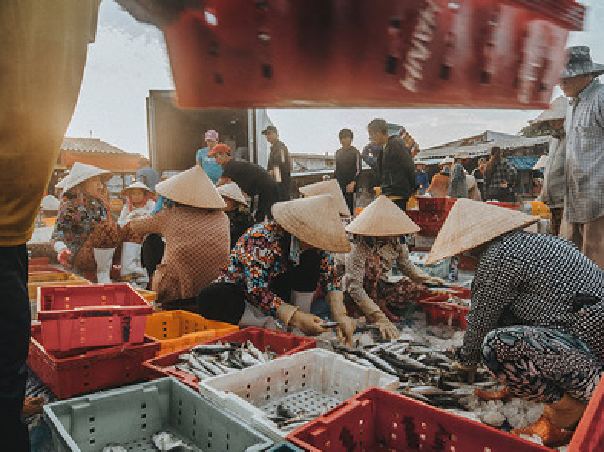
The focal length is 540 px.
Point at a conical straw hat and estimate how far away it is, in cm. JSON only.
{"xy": [474, 227], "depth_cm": 218.0}
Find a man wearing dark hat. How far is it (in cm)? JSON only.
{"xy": [598, 160], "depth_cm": 294.4}
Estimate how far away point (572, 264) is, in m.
1.990
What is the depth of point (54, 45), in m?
1.190
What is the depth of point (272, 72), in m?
0.777
